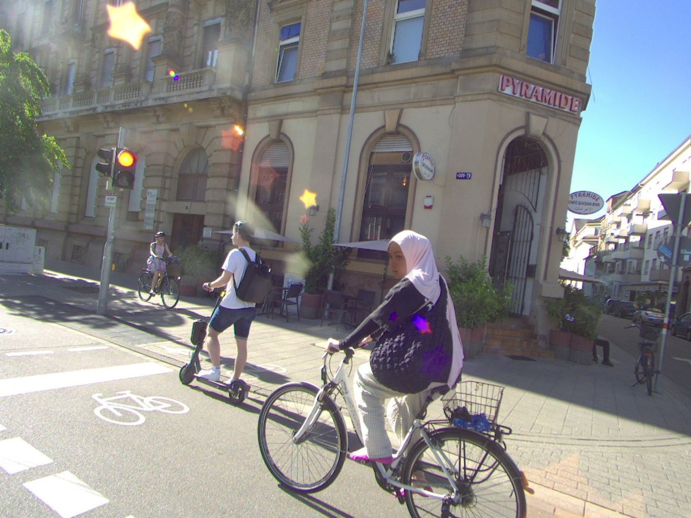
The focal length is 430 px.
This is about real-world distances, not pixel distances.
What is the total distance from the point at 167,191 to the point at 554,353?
45.3 feet

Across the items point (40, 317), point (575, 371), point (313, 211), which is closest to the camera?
point (40, 317)

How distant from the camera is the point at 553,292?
10260 millimetres

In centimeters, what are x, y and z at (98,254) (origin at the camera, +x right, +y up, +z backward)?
(-1027, 19, -1776)

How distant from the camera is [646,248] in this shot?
155ft

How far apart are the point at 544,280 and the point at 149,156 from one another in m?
14.8

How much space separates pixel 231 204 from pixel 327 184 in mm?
3906

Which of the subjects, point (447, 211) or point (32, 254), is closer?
point (447, 211)

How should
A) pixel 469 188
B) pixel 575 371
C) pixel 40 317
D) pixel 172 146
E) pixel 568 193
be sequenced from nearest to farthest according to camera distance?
1. pixel 40 317
2. pixel 575 371
3. pixel 469 188
4. pixel 568 193
5. pixel 172 146

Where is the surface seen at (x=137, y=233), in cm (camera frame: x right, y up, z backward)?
(-824, 95, -1692)

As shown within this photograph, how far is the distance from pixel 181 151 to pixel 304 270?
7982 mm

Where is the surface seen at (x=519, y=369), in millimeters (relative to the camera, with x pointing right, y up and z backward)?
(3375, -2054, -8188)

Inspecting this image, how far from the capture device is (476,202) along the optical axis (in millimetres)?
9751

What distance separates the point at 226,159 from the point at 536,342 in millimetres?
10686

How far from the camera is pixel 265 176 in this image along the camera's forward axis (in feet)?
47.7

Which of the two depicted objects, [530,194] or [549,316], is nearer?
[549,316]

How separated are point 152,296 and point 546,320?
963 centimetres

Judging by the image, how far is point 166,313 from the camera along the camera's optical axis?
9442 millimetres

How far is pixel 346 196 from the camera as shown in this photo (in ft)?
38.6

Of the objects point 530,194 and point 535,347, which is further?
point 530,194

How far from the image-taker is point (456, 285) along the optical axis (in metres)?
2.43

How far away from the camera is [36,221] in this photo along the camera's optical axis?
70.5ft

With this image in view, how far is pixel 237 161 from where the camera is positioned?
14060 millimetres
